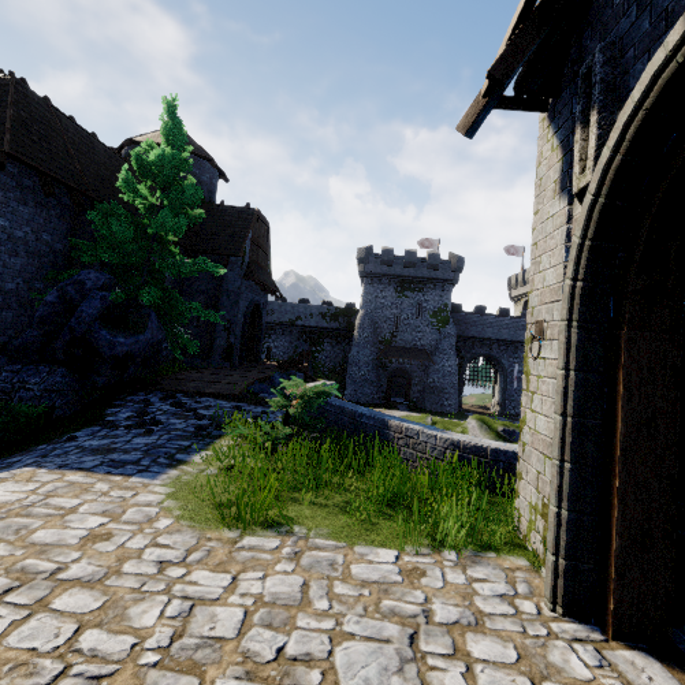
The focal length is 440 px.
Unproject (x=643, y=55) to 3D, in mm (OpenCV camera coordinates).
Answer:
(2238, -2135, 3002)

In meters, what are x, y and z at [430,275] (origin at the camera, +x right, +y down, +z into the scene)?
(9.75, -7.54, 47.51)

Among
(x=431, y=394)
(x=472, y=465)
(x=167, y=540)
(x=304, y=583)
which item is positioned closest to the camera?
(x=304, y=583)

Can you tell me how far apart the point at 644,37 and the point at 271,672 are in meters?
4.92

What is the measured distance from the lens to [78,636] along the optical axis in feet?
9.36

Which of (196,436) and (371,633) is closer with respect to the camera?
(371,633)

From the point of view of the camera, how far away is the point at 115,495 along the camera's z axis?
5070mm

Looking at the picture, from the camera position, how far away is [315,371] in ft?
170

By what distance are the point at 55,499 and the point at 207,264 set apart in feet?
34.7

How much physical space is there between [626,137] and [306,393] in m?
6.37

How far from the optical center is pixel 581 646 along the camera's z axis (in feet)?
10.2

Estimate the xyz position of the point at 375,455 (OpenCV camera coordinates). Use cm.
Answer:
(48, 159, 638)

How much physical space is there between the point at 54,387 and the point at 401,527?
10117 mm

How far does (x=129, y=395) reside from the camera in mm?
11809

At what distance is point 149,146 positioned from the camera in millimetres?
14720

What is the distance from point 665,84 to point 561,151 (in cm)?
191

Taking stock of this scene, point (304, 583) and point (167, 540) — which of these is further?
point (167, 540)

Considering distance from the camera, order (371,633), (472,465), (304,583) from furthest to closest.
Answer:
(472,465) → (304,583) → (371,633)

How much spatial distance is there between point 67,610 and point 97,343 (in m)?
9.50

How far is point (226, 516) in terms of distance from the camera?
4.83 m

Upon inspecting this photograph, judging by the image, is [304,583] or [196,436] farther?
[196,436]

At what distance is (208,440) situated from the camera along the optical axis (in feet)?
25.8

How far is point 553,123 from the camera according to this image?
4535 millimetres
